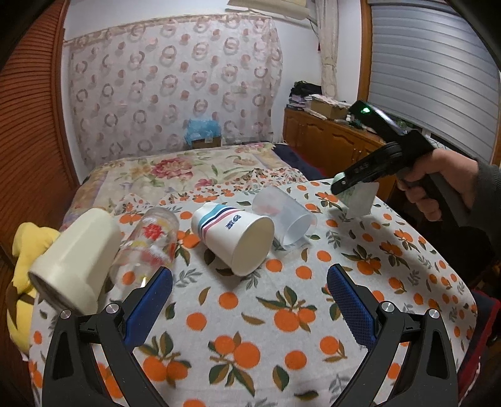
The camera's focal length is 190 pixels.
* **max dimension of the white striped paper cup:** 9.9 centimeters
* **the white striped paper cup grasp width:** 6.0 centimeters
* **camera range to the orange-print cloth @ (266, 338):** 15.7 centimeters
* **estimated 3D distance, the white striped paper cup @ (239, 236) to the orange-print cloth @ (266, 338):** 10.5 centimeters
